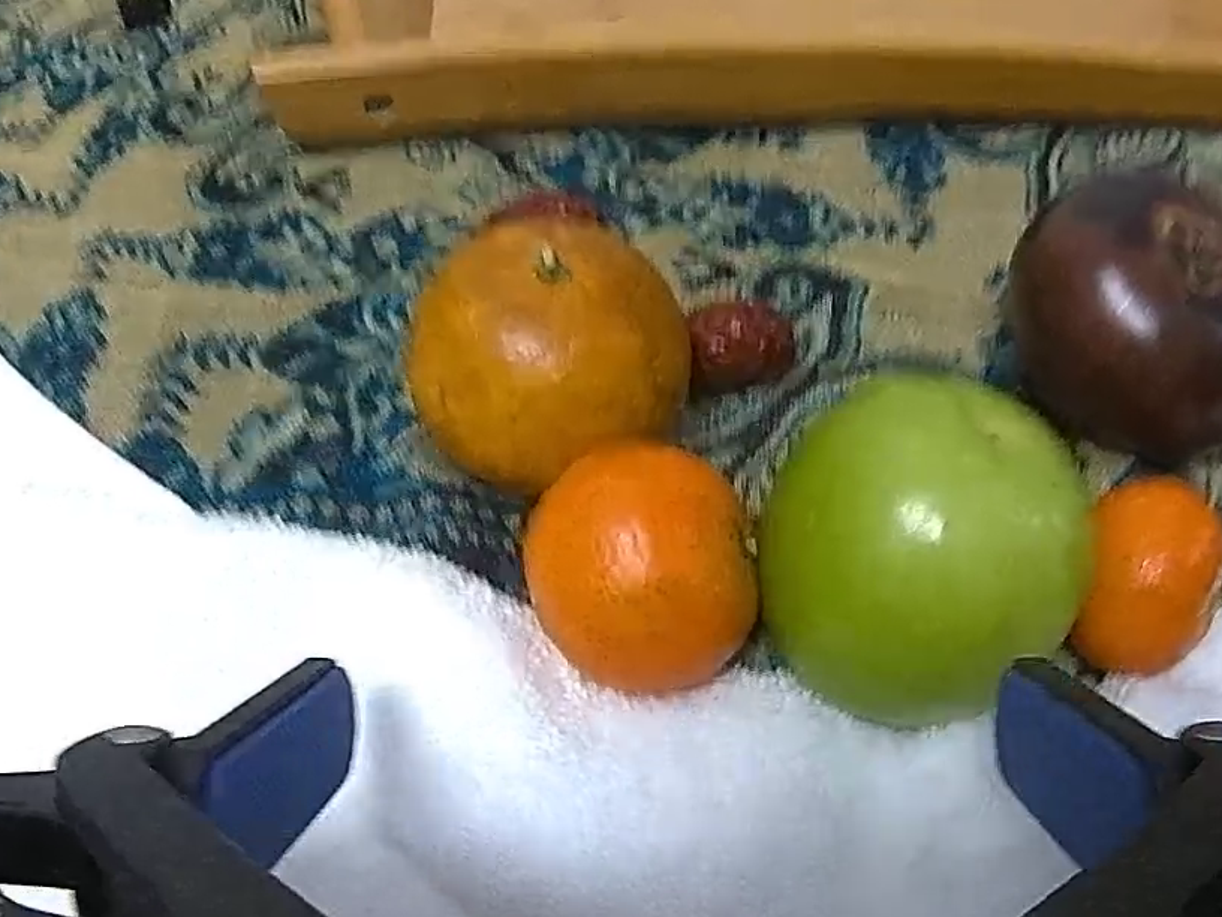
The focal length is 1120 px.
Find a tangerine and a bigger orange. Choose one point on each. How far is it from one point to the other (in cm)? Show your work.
Tangerine: pixel (638, 559), depth ≈ 17.5 cm
Bigger orange: pixel (545, 348), depth ≈ 19.4 cm
Difference across the image ≈ 3.8 cm
Depth difference = 19.4 − 17.5 = 1.9 cm
Distance = √(difference across the image² + depth difference²) = √(3.8² + 1.9²) = 4.2 cm
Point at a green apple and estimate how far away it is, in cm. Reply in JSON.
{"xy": [918, 562], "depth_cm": 17.0}
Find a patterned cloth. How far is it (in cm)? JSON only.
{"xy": [119, 234], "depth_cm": 26.3}
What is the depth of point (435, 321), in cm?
20.1
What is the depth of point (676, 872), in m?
0.165
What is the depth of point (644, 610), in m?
0.174
